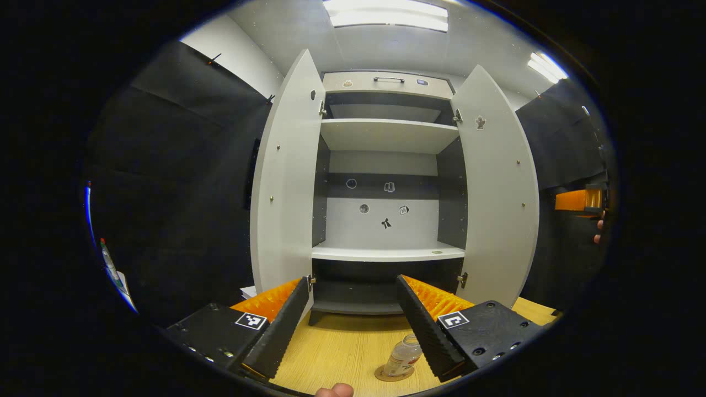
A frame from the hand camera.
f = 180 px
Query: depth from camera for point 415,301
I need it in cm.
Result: 9.7 cm
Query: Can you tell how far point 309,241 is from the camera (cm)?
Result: 42.9 cm
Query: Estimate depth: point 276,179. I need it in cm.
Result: 24.7 cm
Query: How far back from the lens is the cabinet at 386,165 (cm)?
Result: 71.9 cm
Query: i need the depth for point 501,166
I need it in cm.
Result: 28.1 cm
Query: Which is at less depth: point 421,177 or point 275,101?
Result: point 275,101
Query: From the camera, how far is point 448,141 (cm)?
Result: 55.1 cm
